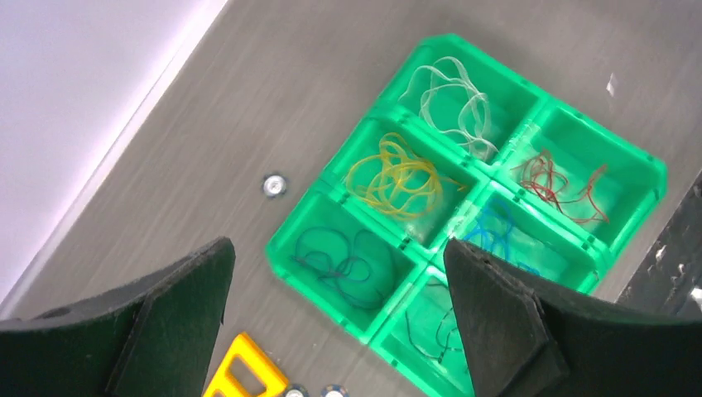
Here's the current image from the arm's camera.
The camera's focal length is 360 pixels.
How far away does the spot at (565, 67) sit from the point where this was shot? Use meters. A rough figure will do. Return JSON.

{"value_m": 0.49}

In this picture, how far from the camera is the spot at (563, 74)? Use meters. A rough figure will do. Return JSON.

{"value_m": 0.49}

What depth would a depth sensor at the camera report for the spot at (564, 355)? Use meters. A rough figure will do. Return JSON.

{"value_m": 0.07}

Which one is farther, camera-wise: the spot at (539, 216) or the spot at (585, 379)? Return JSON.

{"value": "spot at (539, 216)"}

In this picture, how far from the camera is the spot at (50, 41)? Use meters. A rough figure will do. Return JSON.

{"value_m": 0.42}

